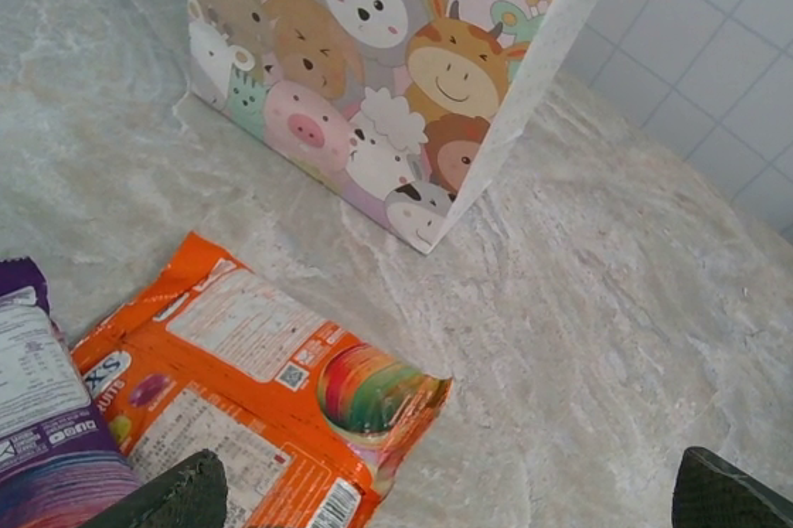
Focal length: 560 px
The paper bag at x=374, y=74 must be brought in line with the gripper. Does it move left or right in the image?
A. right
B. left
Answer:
A
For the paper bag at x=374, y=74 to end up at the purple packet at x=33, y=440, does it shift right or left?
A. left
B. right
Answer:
A
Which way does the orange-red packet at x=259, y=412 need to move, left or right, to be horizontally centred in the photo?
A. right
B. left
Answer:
A
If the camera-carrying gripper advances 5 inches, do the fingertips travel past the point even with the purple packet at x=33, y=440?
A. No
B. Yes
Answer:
B
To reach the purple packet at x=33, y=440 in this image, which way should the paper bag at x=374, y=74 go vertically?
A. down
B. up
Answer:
A
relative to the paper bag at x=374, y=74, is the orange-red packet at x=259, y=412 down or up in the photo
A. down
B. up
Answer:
A
